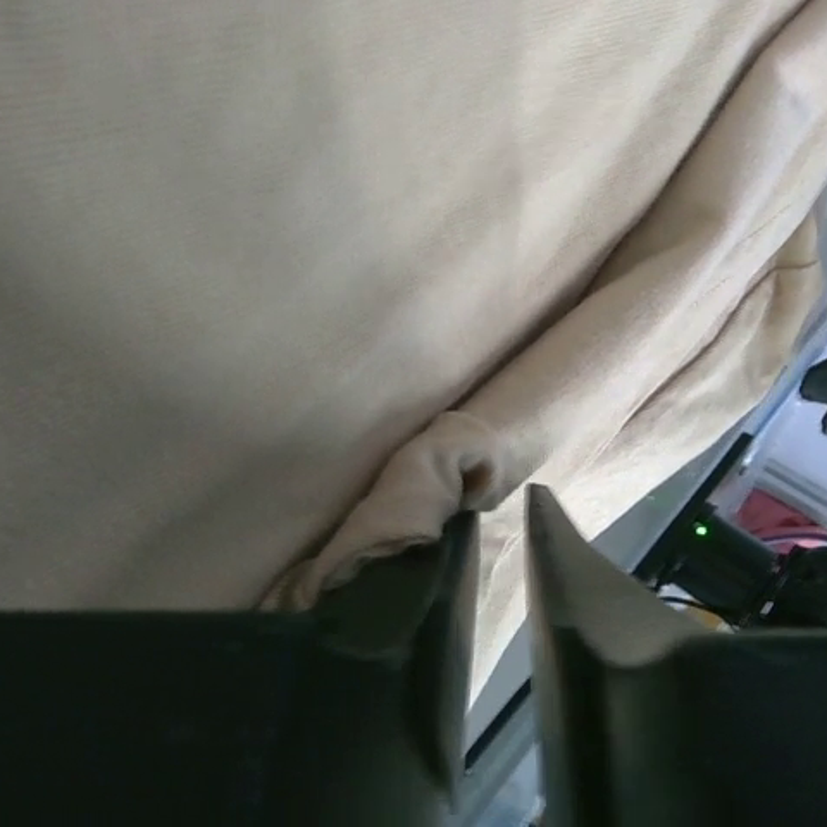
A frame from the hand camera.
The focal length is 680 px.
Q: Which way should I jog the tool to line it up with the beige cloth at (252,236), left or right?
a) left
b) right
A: a) left
